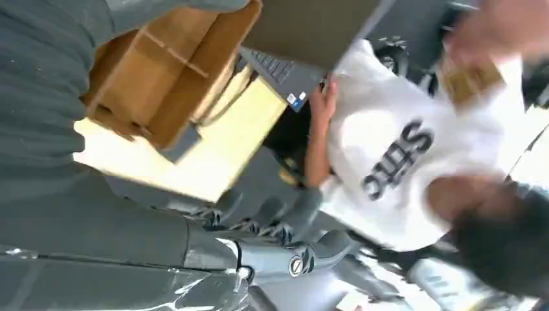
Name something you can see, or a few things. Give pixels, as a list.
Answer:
- person [414, 149]

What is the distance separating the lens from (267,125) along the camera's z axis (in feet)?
2.142

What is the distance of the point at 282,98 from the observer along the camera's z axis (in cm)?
62.7
